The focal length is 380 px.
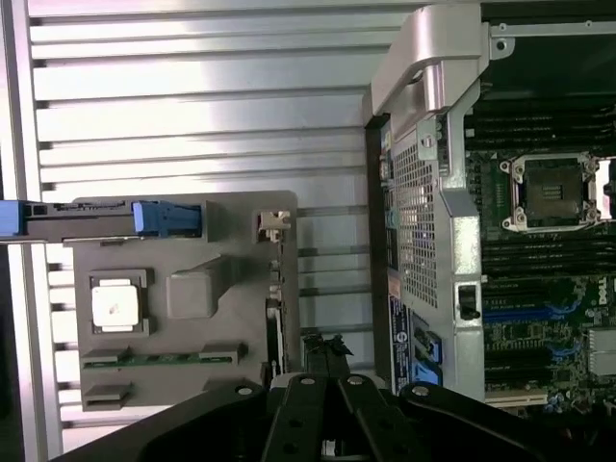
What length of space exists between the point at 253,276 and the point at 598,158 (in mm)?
351

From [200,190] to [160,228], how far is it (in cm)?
15.5

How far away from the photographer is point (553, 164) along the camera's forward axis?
36.3 centimetres

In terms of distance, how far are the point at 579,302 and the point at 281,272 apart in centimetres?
28.5

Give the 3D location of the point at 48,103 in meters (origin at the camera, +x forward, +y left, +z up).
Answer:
(0.371, 0.256, 0.131)

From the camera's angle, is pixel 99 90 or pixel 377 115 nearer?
pixel 377 115

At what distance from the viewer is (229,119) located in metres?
0.373

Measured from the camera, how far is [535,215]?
0.363 metres

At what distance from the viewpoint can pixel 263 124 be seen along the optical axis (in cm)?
37.4

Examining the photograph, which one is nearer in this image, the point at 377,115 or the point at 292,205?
the point at 377,115

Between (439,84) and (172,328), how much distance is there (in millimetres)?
315

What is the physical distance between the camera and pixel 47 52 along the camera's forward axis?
36.7 centimetres

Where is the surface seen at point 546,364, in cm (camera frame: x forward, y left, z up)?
(36.9, -23.5, -12.7)

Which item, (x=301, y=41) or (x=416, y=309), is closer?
(x=416, y=309)

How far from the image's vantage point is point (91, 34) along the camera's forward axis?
367 millimetres

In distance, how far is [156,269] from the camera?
36.8 centimetres

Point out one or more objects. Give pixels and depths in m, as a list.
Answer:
- gpu [276, 323]: 0.299 m

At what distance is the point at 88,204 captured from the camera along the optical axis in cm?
21.9
